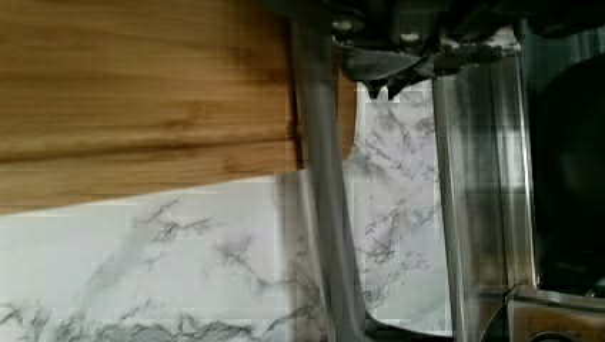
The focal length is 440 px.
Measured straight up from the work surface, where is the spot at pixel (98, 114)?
1.9 centimeters
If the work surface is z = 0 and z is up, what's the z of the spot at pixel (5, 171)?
1.9 centimeters
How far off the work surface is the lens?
16.7 centimeters
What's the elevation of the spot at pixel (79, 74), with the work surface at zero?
1.9 centimeters
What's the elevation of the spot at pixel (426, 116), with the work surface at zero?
0.0 centimeters
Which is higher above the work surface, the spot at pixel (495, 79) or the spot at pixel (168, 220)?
the spot at pixel (495, 79)
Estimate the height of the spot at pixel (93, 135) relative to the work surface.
1.9 centimeters
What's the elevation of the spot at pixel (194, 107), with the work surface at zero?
1.9 centimeters
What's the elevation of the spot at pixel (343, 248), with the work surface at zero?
3.9 centimeters
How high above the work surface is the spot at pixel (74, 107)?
1.9 centimeters
